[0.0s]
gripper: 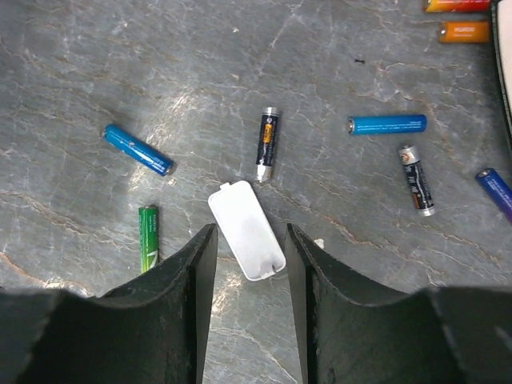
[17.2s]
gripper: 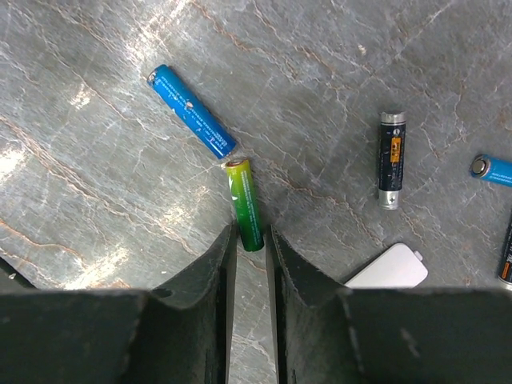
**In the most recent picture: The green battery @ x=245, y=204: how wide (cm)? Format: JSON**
{"answer_cm": 1.1}

